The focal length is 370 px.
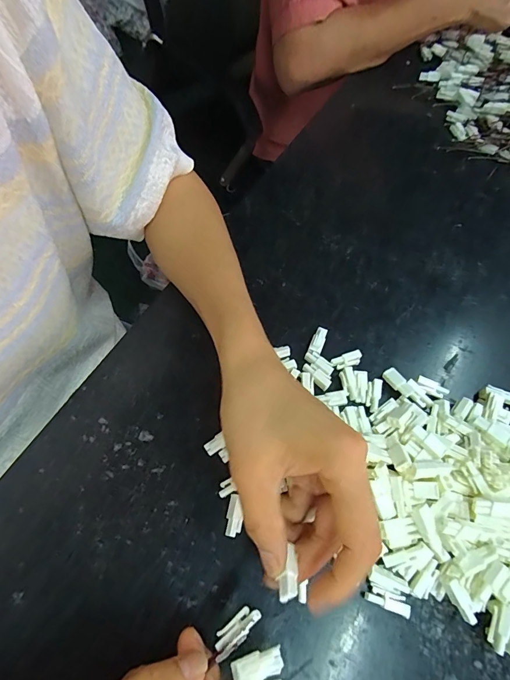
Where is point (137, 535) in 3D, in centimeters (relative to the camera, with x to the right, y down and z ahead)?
(-7.6, 12.8, 24.4)

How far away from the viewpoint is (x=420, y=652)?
22.3 centimetres

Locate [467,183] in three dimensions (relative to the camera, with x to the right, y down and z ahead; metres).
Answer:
(0.236, -0.174, 0.416)

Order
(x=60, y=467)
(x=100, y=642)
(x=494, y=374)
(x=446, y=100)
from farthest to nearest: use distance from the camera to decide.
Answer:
(x=446, y=100) → (x=494, y=374) → (x=60, y=467) → (x=100, y=642)

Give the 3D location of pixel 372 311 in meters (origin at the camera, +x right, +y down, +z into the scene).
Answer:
(0.104, -0.025, 0.333)

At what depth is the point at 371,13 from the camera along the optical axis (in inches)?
19.62

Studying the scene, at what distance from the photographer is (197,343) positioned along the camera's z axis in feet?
1.012

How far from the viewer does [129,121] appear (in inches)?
10.11

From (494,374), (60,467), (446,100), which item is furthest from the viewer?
(446,100)

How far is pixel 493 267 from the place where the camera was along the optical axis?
0.365 metres

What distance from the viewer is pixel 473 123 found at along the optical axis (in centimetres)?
46.0

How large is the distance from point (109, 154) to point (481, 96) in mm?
482

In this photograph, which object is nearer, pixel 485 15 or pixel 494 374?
pixel 494 374

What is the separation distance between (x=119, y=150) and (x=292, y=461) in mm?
233

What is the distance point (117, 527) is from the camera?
245mm

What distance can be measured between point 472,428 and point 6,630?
0.326 meters

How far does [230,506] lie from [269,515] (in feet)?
0.242

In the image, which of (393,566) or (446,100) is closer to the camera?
(393,566)

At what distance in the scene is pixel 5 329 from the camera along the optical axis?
228mm

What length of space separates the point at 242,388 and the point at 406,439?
138 millimetres

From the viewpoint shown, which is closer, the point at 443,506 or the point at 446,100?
the point at 443,506

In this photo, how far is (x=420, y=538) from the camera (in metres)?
0.244

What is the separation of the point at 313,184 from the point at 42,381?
0.332 metres
